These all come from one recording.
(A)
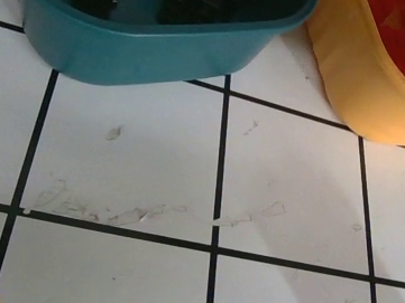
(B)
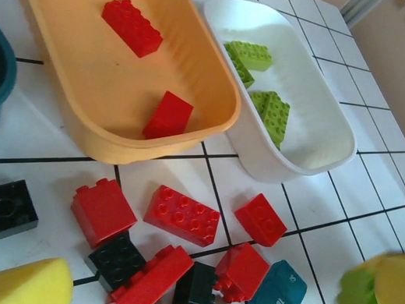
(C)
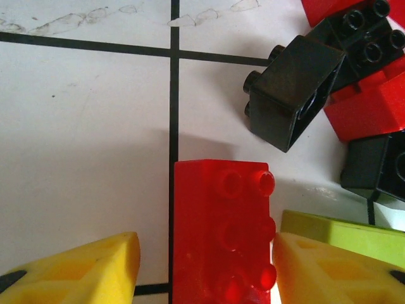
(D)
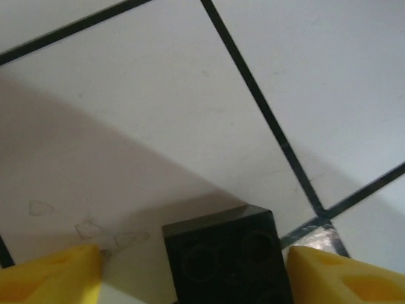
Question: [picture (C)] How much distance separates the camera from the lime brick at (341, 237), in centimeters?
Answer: 9.2 centimeters

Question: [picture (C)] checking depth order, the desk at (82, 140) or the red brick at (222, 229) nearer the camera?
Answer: the red brick

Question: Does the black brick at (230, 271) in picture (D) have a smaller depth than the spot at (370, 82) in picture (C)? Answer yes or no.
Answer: yes

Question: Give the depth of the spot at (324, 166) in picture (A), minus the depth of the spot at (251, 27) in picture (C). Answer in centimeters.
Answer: 15.8 centimeters

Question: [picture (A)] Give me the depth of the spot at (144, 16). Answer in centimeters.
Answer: 27.2 centimeters

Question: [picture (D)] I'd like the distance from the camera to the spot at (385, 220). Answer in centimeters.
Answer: 11.1 centimeters

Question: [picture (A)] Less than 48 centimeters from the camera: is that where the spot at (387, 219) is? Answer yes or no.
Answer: yes

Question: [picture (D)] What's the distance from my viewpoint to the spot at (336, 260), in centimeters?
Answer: 8.1 centimeters

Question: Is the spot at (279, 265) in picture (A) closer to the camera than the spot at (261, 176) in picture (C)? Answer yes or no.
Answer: no

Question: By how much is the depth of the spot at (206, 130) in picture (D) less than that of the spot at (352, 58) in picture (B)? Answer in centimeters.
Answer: 54.9 centimeters

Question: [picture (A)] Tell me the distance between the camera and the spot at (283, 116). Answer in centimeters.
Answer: 28.3 centimeters

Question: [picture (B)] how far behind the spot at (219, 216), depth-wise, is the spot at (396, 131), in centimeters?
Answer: 31.5 centimeters

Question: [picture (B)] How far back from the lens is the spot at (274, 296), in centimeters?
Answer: 27.4 centimeters

